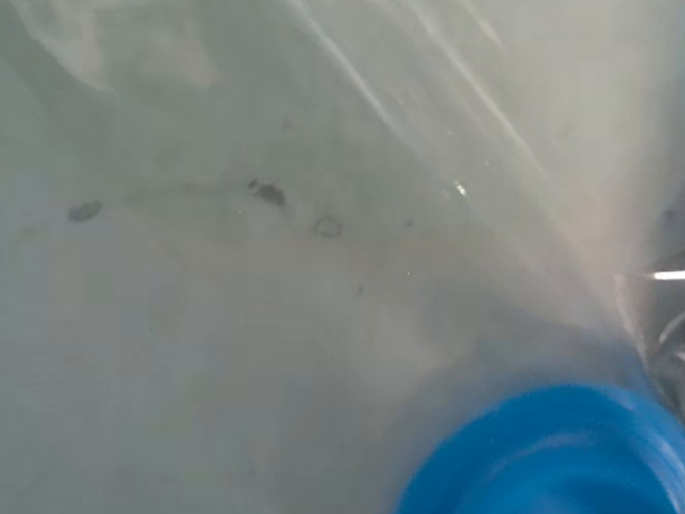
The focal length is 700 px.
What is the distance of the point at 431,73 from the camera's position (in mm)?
98

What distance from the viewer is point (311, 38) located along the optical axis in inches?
3.81

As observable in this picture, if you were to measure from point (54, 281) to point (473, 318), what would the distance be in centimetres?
5.2

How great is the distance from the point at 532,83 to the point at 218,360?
0.06 metres

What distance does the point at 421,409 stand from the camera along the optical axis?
0.10m

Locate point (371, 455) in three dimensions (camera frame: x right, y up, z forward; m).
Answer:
(0.005, -0.025, 0.105)

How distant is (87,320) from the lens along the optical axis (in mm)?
101

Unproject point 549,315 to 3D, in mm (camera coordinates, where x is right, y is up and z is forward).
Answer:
(31, -9, 103)

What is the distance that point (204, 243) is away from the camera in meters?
0.10

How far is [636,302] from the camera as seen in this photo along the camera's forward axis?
0.10 metres

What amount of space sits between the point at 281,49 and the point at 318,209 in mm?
20

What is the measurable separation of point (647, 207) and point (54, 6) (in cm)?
8.3

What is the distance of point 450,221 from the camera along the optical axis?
0.331ft

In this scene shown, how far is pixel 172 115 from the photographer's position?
98 mm

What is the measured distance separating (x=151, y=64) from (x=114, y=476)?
1.88 inches

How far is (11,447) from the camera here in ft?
0.34

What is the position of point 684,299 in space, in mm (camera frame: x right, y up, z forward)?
(53, -7, 102)

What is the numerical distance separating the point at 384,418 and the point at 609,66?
2.29 inches
